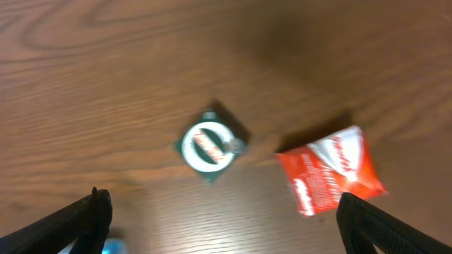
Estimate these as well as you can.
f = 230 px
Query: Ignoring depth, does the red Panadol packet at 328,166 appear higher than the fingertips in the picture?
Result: yes
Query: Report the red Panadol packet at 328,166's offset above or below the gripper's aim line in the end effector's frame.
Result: down by 2.4 in
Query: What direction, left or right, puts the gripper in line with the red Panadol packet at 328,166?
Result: right
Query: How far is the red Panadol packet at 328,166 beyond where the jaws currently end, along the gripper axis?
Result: roughly 4.7 in
